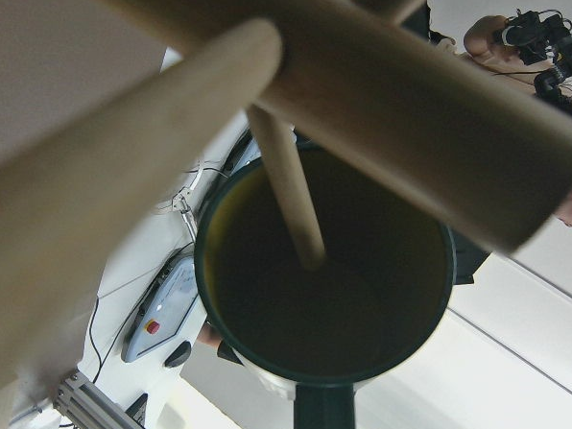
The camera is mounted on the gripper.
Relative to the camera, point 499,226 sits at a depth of 6.7 centimetres.
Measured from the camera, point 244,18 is 7.7 centimetres away.
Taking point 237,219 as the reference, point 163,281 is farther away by 80.1 centimetres.
